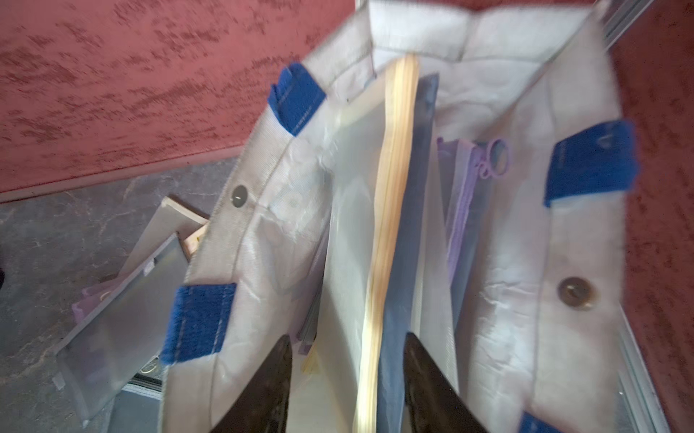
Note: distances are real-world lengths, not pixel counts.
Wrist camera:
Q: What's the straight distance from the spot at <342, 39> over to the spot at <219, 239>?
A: 14.9 centimeters
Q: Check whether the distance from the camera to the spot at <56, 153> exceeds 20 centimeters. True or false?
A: true
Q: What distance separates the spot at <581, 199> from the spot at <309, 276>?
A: 21.7 centimeters
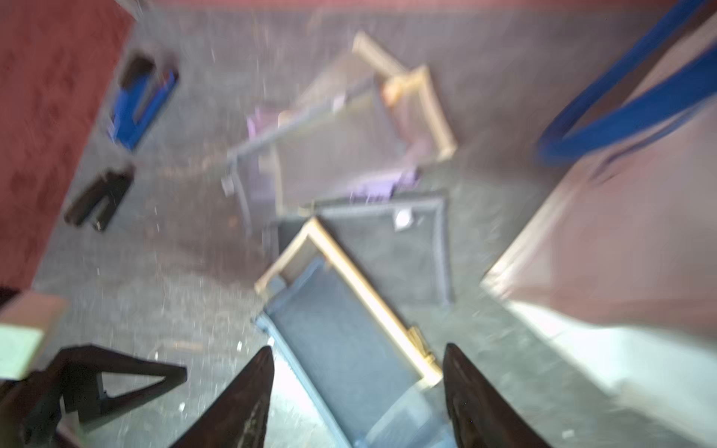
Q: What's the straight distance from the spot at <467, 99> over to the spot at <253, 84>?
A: 33.0 centimeters
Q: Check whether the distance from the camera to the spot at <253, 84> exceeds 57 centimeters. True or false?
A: false
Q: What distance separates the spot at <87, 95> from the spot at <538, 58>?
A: 82.3 centimeters
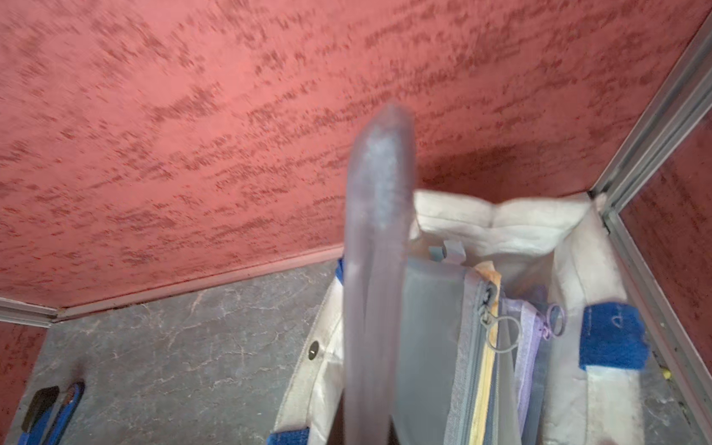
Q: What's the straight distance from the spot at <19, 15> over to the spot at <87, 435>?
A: 64.1 centimeters
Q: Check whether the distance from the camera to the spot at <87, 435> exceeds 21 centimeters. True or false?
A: true
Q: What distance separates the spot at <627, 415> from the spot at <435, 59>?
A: 26.3 centimeters
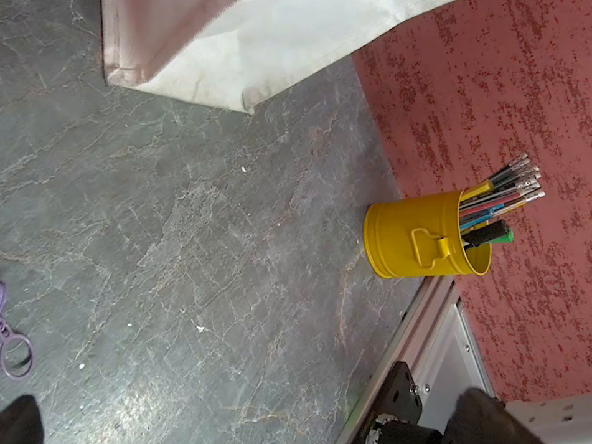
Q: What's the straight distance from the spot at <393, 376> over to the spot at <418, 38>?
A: 41.5 centimeters
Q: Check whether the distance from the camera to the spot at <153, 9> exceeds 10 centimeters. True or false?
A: true
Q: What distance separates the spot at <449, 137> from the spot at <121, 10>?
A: 48.3 centimeters
